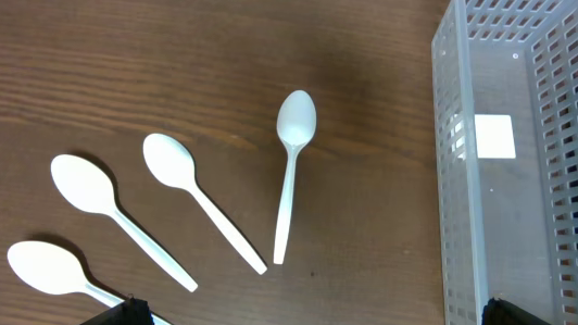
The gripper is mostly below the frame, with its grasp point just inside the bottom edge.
Robot, how far forward along the approach axis is the white container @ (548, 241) from your fingertips?
Answer: 0.21 meters.
Horizontal alignment with the white container requires moving which way, left or right?
Answer: Right.
In this picture, how far from the camera is the white spoon @ (170, 160)?
Answer: 0.33 meters.
Would the gripper have to move left or right to meet the white spoon @ (170, 160)?
Answer: Left.
